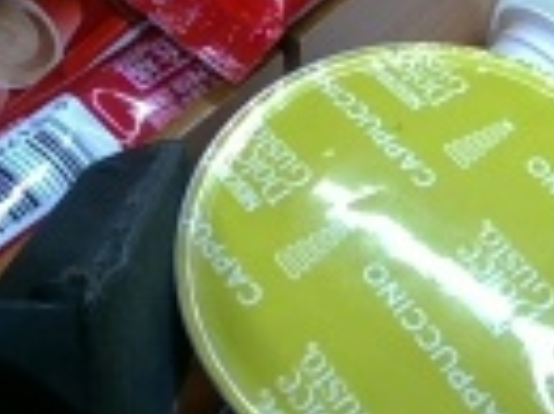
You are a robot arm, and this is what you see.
(1) Please tell me the depth of the spot at pixel [518, 356] as seen from the camera. Measure in centimeters.
Solution: 7.9 centimetres.
(2) The spot at pixel [467, 411] and the spot at pixel [264, 44]: how much farther off is the second one in centimeters?
Solution: 3.4 centimetres.
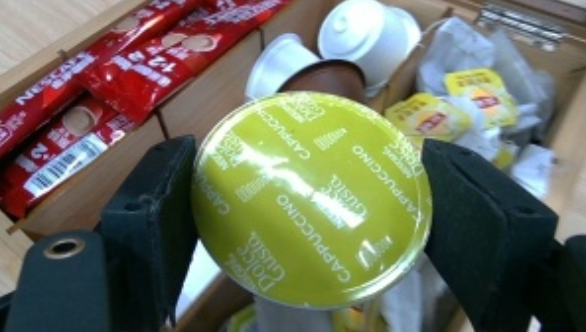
(3) Please tell me the depth of the spot at pixel [14, 139] as seen from the camera. Measure in centimeters.
Solution: 17.6 centimetres.
(4) The spot at pixel [202, 303] and the spot at pixel [393, 68]: how much farther off is the second one in centimeters?
Solution: 8.6 centimetres.
